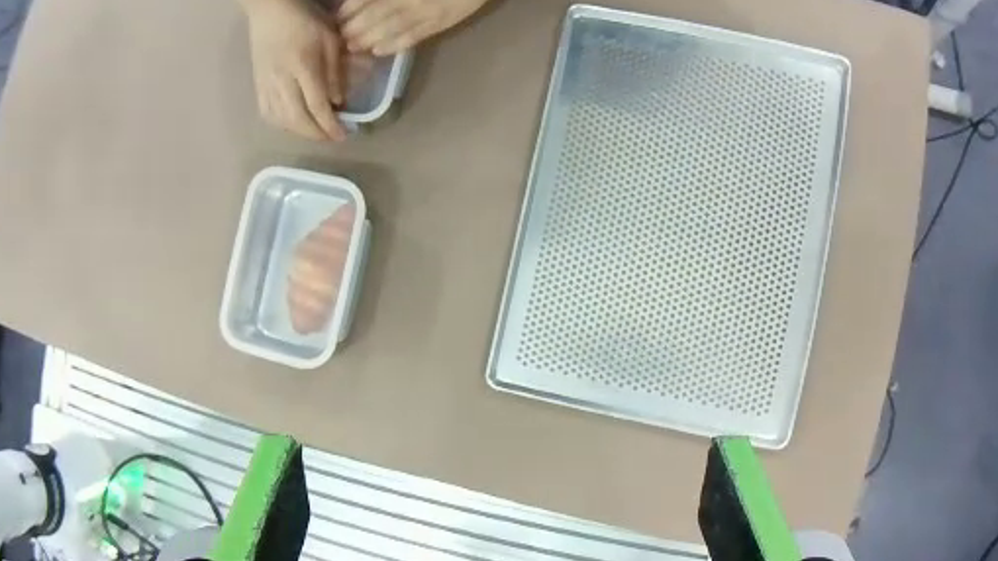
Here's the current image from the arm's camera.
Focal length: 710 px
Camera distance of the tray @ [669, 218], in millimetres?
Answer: Looks like 693 mm.
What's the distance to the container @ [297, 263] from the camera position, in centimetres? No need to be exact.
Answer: Looks like 70 cm.
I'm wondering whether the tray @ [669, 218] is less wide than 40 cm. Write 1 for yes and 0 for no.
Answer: 1
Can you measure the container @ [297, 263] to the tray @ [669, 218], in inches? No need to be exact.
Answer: My estimate is 15 in.
